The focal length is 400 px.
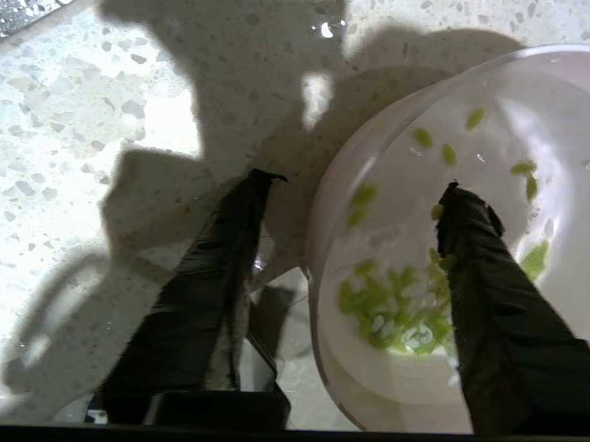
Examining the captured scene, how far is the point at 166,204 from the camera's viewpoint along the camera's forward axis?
0.140 m

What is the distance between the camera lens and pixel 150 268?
0.147 meters

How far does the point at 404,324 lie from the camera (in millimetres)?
162

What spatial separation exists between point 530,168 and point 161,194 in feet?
0.470

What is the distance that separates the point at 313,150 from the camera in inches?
5.77

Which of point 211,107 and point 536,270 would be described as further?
point 536,270

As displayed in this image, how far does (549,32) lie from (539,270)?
0.098 m

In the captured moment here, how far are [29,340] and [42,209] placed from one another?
49mm

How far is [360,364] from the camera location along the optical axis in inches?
6.15

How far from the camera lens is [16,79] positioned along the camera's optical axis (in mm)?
117

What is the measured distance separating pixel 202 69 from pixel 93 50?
31mm

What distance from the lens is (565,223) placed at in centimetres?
17.0

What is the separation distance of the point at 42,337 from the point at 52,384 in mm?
21

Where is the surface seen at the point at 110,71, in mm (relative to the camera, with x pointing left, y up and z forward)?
(55, 45, 122)

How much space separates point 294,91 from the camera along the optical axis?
0.451 feet

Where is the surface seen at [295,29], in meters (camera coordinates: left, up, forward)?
(0.000, 0.062, 0.131)

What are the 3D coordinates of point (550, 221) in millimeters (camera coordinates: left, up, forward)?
(-111, 0, 170)

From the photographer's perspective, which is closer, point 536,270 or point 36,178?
point 36,178

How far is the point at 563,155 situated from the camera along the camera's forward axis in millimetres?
158

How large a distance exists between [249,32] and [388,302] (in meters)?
0.110
